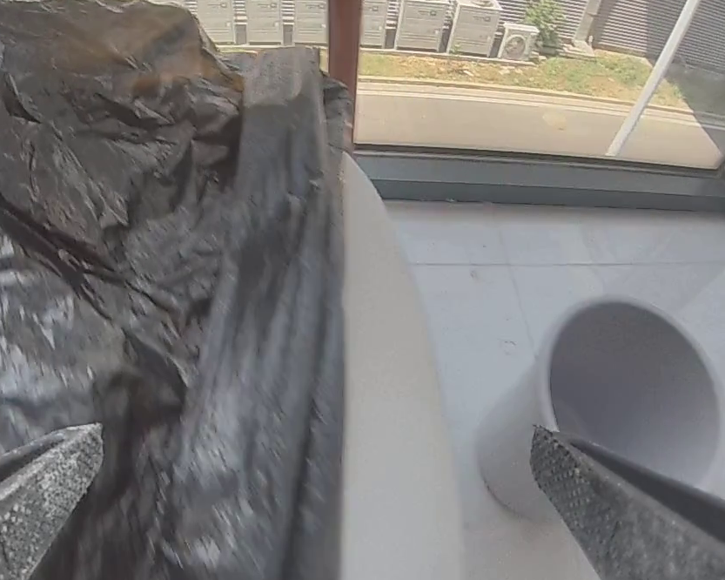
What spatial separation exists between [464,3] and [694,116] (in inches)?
23.30

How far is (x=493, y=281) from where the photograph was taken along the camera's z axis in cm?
75.9

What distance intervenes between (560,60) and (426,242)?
0.399 meters

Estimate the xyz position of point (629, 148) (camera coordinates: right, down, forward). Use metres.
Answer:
(0.587, -0.285, 0.885)

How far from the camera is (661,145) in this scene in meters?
0.881

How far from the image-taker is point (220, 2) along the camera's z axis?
560mm

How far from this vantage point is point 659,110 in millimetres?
795

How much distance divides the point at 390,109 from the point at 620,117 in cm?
47.2

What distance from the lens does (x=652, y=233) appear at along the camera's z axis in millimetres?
874

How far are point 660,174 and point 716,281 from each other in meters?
0.263

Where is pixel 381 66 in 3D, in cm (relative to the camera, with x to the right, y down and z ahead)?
(3.9, -36.6, 69.2)

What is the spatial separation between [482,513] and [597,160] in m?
0.736

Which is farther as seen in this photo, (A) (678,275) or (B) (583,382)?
(A) (678,275)

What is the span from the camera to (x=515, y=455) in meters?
0.485

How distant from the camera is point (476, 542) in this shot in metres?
0.547

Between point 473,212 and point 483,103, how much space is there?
0.203 meters

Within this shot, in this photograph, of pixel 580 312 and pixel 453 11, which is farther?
pixel 453 11

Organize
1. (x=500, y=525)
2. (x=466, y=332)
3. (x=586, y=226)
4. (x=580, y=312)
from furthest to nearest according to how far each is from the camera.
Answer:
1. (x=586, y=226)
2. (x=466, y=332)
3. (x=500, y=525)
4. (x=580, y=312)

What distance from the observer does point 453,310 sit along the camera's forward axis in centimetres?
72.1

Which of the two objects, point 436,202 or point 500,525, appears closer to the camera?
point 500,525

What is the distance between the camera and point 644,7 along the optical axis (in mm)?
604

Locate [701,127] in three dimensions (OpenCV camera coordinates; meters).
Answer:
(0.753, -0.321, 0.835)

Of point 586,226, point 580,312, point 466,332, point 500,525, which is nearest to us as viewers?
point 580,312
